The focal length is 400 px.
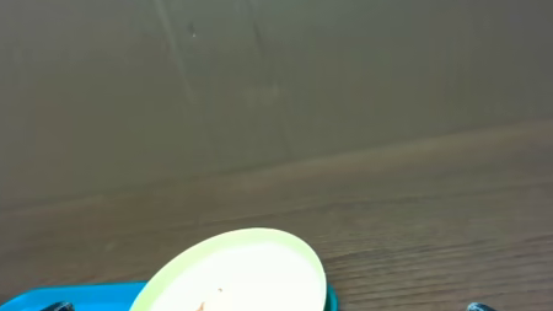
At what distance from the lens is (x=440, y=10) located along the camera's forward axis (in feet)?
1.745

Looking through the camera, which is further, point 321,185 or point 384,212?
point 321,185

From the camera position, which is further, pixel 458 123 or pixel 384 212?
pixel 458 123

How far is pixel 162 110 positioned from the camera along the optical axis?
2.225 ft

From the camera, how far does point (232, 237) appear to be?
41.0 cm

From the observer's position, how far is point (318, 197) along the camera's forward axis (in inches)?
20.73

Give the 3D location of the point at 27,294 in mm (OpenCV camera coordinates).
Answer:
(-301, 168, 463)

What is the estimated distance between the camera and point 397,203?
464 mm

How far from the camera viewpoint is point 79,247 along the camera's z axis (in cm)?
58.2

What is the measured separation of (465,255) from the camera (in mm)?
356

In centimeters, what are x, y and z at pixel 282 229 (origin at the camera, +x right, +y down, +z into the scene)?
(0.7, 9.0, 48.1)

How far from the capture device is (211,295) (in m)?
0.371

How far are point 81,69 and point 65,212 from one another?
0.268 meters

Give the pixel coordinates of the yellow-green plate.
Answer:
(229, 309)

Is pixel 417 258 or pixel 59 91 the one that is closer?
pixel 417 258

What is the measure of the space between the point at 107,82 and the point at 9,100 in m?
0.222

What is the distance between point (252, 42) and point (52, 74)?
1.213ft

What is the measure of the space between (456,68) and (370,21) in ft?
0.442
